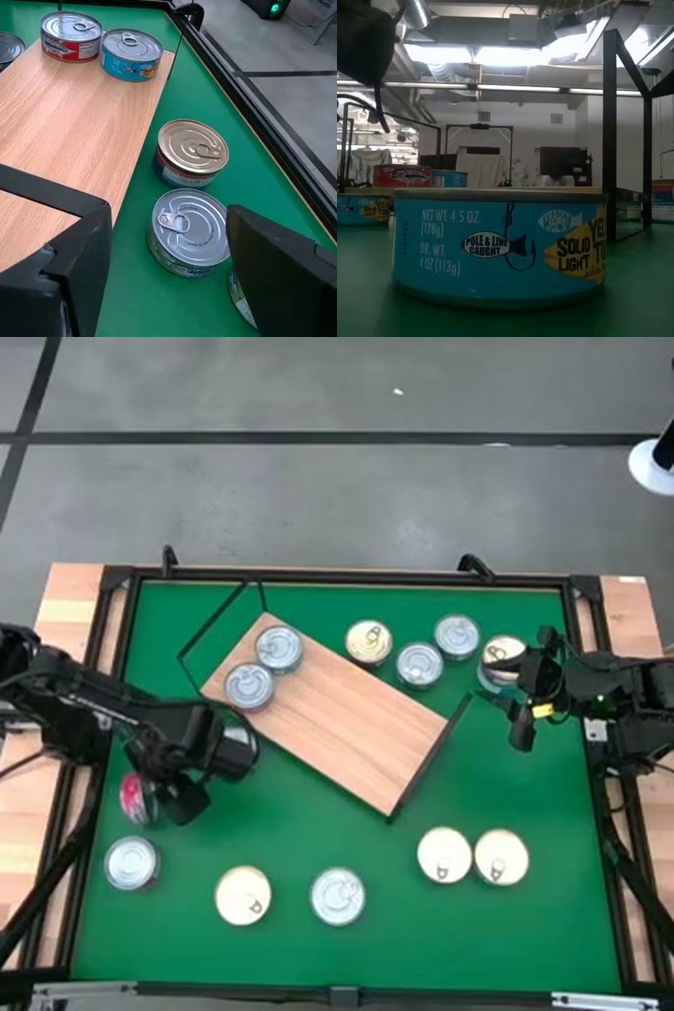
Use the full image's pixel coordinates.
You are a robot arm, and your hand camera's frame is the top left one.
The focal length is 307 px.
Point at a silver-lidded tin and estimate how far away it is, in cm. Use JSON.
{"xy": [189, 230], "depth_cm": 30.1}
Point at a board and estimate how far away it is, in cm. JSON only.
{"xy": [26, 150], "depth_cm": 30.3}
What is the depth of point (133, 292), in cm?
27.9
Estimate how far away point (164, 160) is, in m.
0.350
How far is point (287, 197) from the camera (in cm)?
39.4
